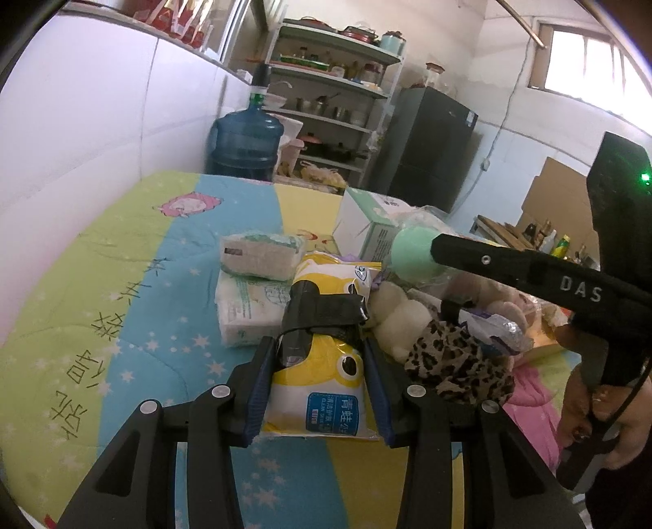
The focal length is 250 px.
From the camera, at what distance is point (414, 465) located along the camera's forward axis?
0.048 metres

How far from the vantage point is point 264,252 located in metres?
0.159

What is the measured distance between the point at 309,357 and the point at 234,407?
0.131 ft

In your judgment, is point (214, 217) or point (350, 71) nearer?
point (214, 217)

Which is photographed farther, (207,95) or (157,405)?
(207,95)

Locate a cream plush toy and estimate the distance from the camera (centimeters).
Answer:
(397, 322), 16.2 centimeters

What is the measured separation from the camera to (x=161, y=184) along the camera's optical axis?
1.043 ft

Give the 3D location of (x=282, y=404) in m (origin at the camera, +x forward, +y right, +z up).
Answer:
(0.090, -0.015, -0.050)

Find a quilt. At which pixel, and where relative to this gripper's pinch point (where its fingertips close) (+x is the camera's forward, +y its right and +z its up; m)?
(135, 293), offset (0.025, -0.144, 0.023)

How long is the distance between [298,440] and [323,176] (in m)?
1.471

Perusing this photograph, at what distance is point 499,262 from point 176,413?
0.499ft

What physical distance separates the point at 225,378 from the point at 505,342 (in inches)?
6.86

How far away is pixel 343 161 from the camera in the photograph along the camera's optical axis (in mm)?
1951

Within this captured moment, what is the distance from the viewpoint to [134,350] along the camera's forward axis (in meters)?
0.122

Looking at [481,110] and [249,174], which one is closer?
[249,174]

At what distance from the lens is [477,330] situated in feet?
0.451

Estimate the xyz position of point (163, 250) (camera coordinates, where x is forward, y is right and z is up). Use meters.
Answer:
(0.204, -0.149, 0.027)

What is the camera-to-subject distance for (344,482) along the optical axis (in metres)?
0.100

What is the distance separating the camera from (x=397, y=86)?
1732mm
